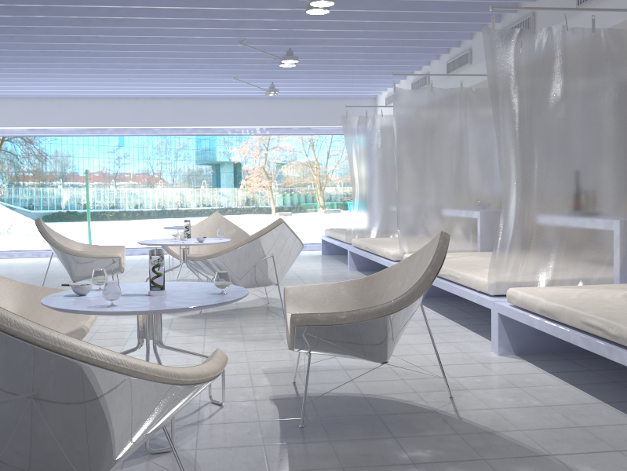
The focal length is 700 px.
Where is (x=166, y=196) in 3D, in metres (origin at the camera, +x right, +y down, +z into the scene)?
(-2.66, -0.70, 12.55)

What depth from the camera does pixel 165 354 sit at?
4105 millimetres

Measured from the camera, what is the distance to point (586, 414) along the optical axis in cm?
294

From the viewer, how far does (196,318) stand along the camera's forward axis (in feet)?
17.4

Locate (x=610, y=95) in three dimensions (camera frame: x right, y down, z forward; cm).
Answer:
(171, -81, 403)

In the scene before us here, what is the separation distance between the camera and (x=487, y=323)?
16.2ft

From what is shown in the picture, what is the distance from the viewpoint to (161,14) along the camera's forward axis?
5.88 metres

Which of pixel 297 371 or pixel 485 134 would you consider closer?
pixel 297 371

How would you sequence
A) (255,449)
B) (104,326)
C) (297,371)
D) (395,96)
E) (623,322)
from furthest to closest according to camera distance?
(395,96) → (104,326) → (297,371) → (623,322) → (255,449)

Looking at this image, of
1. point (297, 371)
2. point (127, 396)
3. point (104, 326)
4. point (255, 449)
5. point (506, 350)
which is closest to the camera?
point (127, 396)

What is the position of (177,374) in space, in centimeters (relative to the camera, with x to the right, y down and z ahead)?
(-33, 34, 171)

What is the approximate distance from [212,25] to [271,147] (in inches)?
255

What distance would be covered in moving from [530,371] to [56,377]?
271 centimetres

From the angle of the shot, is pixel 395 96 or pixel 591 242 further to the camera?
pixel 395 96

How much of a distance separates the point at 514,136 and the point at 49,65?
6.10 m

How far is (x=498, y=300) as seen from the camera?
407 centimetres

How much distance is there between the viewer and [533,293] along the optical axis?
3.66m

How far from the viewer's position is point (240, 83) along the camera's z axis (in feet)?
31.1

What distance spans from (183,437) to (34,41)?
17.5 feet

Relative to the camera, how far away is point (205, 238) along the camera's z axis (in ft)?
19.4

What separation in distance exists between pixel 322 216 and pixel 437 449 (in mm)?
10473

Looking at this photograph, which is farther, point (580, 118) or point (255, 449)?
point (580, 118)

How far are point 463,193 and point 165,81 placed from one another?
15.8 feet
